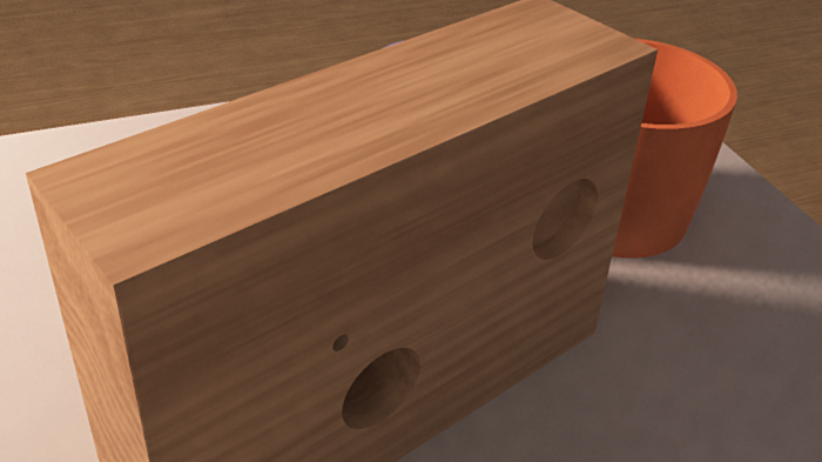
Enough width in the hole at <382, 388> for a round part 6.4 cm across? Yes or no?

no

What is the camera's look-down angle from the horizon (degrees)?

39

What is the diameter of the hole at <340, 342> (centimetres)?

0.6

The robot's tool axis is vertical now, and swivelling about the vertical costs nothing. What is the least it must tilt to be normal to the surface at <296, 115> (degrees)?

0

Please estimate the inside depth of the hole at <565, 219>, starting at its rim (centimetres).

0.9

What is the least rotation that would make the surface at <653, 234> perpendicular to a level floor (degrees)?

6

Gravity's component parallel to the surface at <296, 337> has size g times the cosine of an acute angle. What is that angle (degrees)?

0

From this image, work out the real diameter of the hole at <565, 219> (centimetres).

3.2

